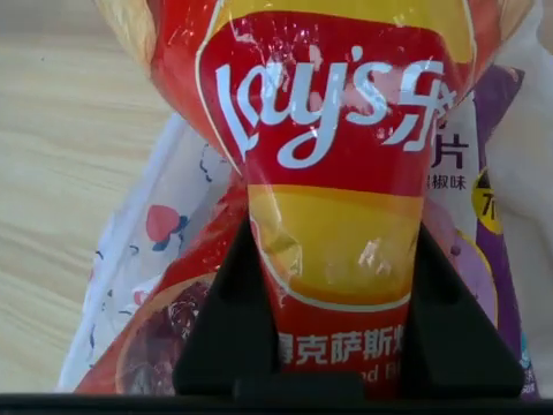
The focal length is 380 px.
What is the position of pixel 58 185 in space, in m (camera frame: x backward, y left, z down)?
(-0.356, 0.200, -0.021)

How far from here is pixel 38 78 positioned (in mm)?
451

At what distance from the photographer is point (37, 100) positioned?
0.429 metres

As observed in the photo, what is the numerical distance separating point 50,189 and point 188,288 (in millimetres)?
299

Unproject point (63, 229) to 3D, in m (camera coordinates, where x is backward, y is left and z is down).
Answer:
(-0.328, 0.179, 0.019)

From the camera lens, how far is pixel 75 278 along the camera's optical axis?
0.301 meters

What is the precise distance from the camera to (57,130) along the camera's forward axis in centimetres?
39.5

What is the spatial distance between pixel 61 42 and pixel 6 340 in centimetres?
36.7

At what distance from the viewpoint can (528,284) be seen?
0.667 ft

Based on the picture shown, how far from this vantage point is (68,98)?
0.419 meters

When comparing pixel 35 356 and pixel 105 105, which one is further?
pixel 105 105

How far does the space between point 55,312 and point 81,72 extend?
0.926 feet

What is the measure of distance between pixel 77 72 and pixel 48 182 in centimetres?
15.5

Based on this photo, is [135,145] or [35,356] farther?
[135,145]

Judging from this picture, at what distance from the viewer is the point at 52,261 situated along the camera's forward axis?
31.5cm

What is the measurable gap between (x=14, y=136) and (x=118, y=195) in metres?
0.168

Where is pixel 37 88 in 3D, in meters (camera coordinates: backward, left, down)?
(-0.442, 0.272, -0.136)

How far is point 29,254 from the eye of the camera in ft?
1.062

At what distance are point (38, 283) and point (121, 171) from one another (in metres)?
0.112

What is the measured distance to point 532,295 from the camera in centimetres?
19.7
